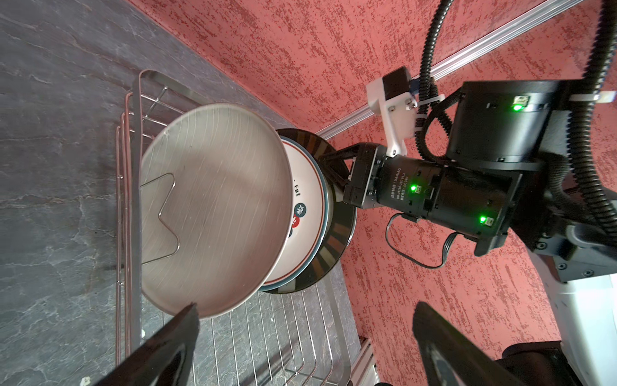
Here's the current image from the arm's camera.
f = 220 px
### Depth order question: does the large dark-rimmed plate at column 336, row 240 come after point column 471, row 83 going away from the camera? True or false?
true

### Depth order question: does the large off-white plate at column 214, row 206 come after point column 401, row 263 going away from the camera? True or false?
false

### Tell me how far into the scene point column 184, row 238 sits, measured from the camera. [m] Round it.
about 0.22 m

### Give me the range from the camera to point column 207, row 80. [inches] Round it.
about 18 in

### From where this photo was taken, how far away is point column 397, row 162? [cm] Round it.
about 23 cm

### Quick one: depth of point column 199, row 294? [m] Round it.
about 0.20 m

